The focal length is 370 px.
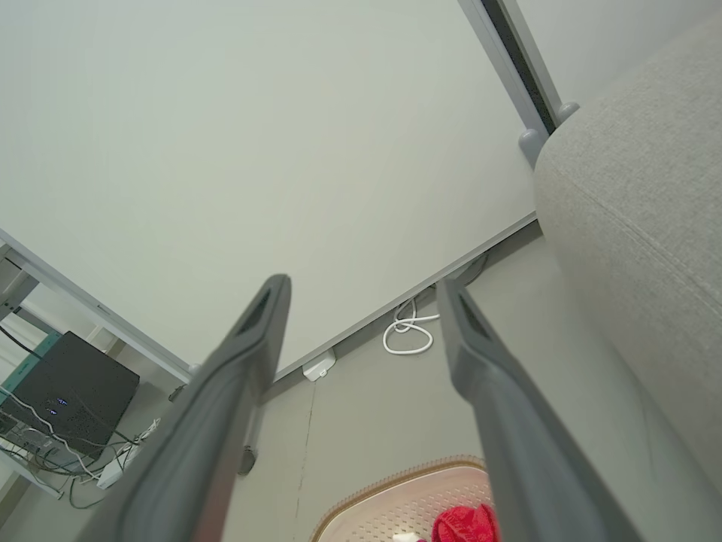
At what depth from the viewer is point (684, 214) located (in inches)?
8.91

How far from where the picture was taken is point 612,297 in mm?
300

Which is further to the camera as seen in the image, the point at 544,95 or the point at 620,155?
the point at 544,95

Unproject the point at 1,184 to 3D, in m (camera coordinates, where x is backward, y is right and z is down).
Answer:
(-0.688, -0.700, -0.167)

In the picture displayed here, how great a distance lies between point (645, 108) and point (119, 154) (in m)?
0.786

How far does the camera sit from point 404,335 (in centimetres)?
87.3

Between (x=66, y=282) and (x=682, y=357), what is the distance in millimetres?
1049

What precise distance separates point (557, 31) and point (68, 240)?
100.9 centimetres

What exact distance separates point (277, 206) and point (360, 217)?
0.553 ft

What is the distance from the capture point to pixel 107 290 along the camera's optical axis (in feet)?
2.704

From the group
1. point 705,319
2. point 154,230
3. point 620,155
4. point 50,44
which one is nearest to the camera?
point 705,319

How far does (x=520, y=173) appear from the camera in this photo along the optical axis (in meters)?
0.713

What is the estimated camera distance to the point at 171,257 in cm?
78.4

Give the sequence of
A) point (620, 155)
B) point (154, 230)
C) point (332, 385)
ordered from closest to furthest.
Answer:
1. point (620, 155)
2. point (154, 230)
3. point (332, 385)

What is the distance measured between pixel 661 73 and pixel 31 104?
910mm

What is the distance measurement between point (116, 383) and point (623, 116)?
2.396 metres

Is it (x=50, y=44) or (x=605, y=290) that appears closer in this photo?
(x=605, y=290)

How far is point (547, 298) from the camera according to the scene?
68.5 cm

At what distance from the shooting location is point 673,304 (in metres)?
0.222

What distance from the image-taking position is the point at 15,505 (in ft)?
6.238

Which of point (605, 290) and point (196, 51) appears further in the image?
point (196, 51)

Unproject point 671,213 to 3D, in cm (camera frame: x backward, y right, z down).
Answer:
(-23.6, 20.8, -3.9)

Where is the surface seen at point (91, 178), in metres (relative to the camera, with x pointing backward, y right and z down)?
(-0.688, -0.514, -0.177)
